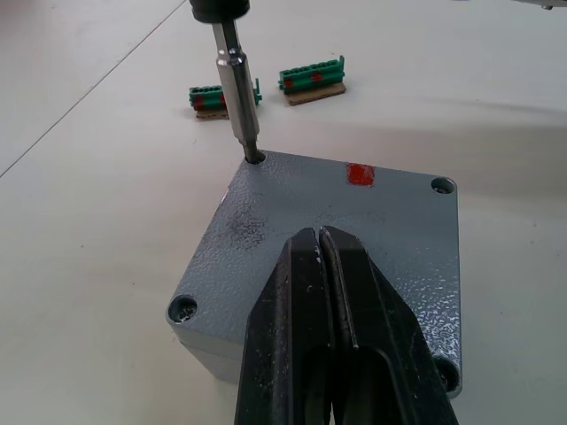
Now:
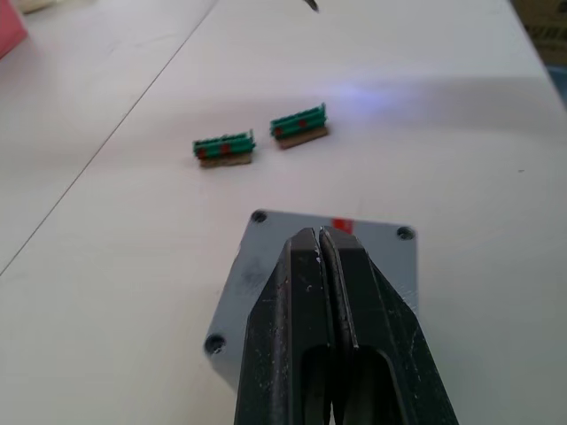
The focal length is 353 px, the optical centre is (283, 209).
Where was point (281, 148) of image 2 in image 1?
[290, 104]
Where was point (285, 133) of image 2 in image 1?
[296, 86]
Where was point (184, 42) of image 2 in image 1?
out of view
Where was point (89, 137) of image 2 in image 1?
[75, 82]
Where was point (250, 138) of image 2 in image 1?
[255, 89]
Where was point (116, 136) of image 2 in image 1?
[106, 83]
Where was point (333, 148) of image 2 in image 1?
[350, 106]
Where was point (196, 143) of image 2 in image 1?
[193, 90]
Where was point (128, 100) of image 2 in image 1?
[123, 47]
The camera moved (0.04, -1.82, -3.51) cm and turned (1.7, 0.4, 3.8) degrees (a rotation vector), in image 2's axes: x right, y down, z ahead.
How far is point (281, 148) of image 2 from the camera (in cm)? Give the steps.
In image 1: (290, 104)
Lens distortion: small
Corrected for the turn = (290, 104) rotated by (-1.7, -0.4, -3.8) degrees = (281, 115)
Disparity in y = 115 - 148 = -33 px
Pixels from centre = 115 - 209 = -94 px
Depth = (focal length · move down - pixels from centre · move ahead) / disparity = (353 · (-1.82) - (-94) · (-3.51)) / (-33) = (-642.46 - 329.94) / (-33) = -972.4 / (-33) = 29.5 cm
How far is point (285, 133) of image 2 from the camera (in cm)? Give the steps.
In image 1: (296, 86)
Lens distortion: small
Corrected for the turn = (296, 86) rotated by (-1.7, -0.4, -3.8) degrees = (286, 97)
Disparity in y = 97 - 133 = -36 px
Pixels from centre = 97 - 209 = -112 px
Depth = (focal length · move down - pixels from centre · move ahead) / disparity = (353 · (-1.82) - (-112) · (-3.51)) / (-36) = (-642.46 - 393.12) / (-36) = -1035.58 / (-36) = 28.8 cm
